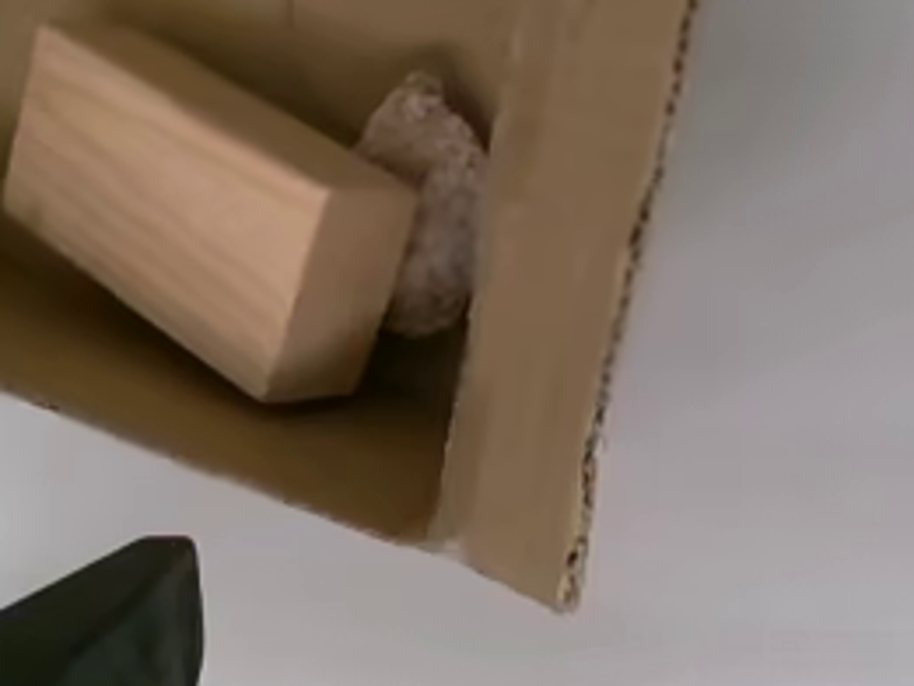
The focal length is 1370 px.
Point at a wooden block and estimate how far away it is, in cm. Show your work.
Pixel: (201, 208)
Edge pixels: (137, 312), (259, 99)
Apparent span = sqrt((259 - 137)^2 + (312 - 99)^2) = 245 px
Real span ≈ 6.6 cm
Distance = focal length * real span / apparent span = 1370 * 6.6 / 245 = 36.9 cm
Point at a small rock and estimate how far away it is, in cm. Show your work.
Pixel: (428, 201)
Edge pixels: (410, 76), (449, 328)
Apparent span = sqrt((449 - 410)^2 + (328 - 76)^2) = 255 px
Real span ≈ 7.0 cm
Distance = focal length * real span / apparent span = 1370 * 7.0 / 255 = 37.6 cm
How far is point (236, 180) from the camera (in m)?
0.34
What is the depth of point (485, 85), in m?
0.38
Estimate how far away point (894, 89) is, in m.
0.35
